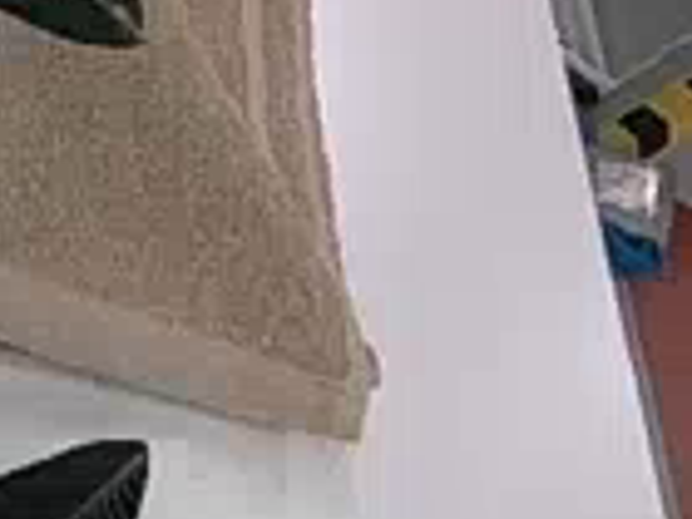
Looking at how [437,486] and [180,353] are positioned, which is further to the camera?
[437,486]

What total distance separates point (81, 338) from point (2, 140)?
49 mm

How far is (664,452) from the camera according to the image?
6.975 feet

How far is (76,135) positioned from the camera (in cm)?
27.8

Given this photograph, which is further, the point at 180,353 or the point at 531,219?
the point at 531,219

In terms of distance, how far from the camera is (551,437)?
399 mm

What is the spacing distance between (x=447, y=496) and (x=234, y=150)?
5.12 inches

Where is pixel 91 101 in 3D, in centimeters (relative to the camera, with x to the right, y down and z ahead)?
(-6.2, -4.0, 28.3)

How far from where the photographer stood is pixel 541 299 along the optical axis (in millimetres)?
433

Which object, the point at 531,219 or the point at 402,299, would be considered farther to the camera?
the point at 531,219

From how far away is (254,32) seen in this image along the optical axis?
1.154 ft

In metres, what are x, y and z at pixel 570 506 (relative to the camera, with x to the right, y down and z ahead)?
(0.084, 0.092, 0.392)

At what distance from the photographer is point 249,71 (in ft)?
1.127

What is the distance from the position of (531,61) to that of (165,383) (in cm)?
29.5

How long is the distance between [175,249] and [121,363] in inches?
1.36

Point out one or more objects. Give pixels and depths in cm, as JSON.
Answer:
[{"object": "towel", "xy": [17, 116], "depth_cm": 27.0}]

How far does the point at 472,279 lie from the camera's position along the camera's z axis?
40.5 centimetres

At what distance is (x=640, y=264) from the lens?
224.2 centimetres
